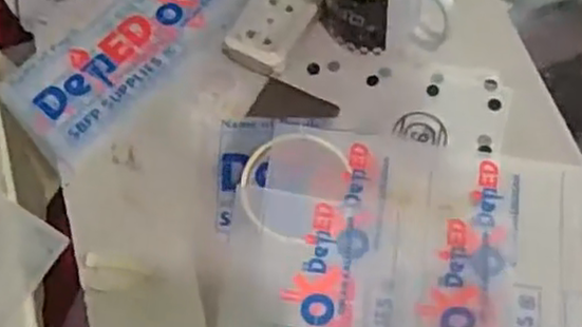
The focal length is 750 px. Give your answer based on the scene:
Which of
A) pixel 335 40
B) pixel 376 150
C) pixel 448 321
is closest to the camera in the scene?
pixel 448 321

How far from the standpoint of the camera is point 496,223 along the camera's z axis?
56.5 centimetres

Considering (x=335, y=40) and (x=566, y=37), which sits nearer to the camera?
(x=335, y=40)

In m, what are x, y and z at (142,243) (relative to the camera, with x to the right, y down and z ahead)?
(-0.116, 0.062, 0.583)

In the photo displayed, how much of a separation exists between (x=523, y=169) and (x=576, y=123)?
58.3 cm

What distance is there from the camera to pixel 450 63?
633 millimetres

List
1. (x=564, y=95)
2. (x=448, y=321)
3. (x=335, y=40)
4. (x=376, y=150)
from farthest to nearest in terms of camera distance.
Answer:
1. (x=564, y=95)
2. (x=335, y=40)
3. (x=376, y=150)
4. (x=448, y=321)

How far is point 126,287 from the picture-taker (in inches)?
22.46

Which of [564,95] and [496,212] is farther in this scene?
[564,95]

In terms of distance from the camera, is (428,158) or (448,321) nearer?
(448,321)

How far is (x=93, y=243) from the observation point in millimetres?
589

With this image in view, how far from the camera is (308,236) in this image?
565 mm

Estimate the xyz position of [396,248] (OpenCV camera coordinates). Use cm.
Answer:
(8.0, 6.4, 56.3)

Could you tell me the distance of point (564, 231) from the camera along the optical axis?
56.4cm

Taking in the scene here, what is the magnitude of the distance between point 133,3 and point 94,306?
0.28m

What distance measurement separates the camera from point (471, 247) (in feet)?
1.84

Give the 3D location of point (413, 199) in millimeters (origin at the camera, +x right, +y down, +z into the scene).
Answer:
(94, 28, 574)

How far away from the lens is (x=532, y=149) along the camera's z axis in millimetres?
593

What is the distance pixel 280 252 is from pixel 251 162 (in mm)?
76

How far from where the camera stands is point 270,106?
625mm

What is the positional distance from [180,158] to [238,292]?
12.6 cm

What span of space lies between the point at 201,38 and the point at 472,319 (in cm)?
33.2

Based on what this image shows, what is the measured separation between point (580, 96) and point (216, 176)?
2.359ft
